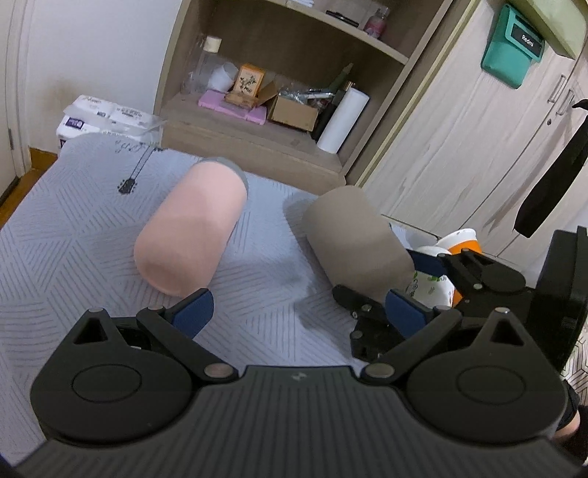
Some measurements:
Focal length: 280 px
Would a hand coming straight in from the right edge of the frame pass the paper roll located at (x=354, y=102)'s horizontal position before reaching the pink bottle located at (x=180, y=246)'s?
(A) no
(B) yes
B
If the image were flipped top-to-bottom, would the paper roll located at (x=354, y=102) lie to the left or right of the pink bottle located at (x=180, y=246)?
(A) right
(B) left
A
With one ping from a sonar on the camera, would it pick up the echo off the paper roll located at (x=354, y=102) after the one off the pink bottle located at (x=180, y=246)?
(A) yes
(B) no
A
